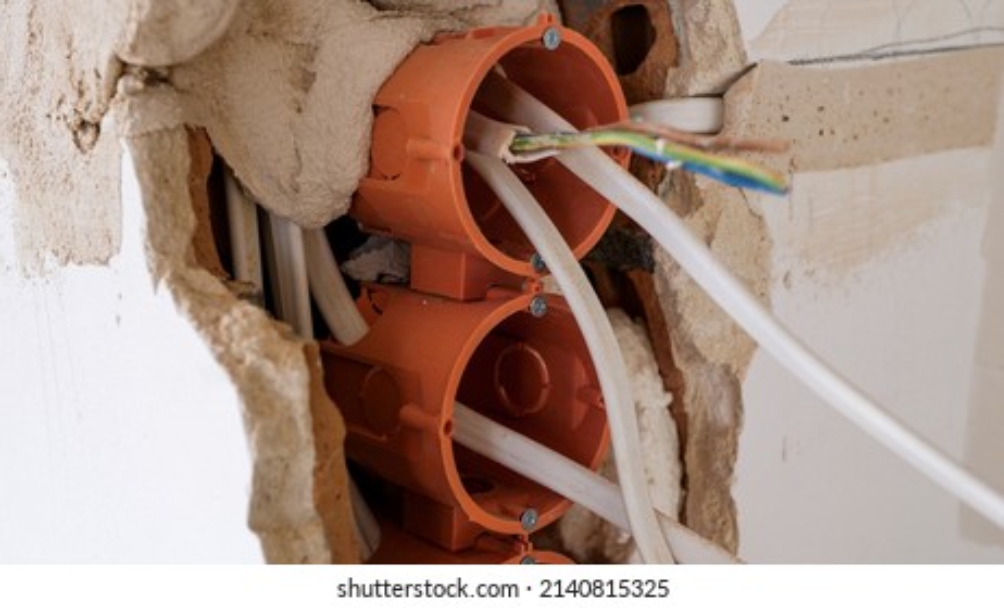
Can you estimate how wide the wire bundle @ (659,153) actually is? -> 0.9 centimeters.
Distance of the wire bundle @ (659,153) from the lens? -> 47.9 centimeters.
